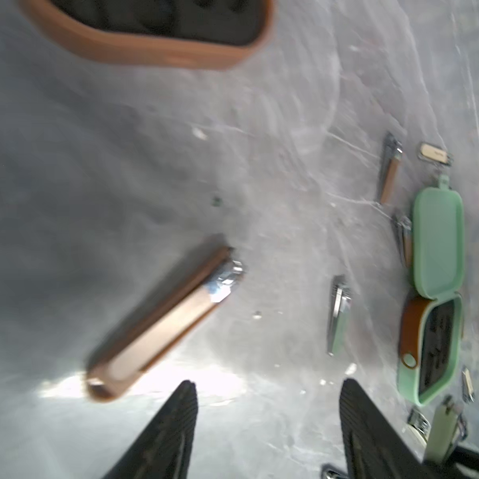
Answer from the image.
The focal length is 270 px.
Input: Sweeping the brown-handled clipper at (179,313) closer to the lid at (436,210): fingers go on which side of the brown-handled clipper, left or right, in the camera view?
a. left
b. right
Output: a
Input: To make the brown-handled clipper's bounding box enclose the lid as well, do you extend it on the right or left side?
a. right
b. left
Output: a
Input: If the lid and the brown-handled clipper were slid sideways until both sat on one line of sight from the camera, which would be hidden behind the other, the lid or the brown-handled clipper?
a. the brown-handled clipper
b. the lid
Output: b
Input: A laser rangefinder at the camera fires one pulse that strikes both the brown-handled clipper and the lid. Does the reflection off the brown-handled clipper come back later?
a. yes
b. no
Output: b
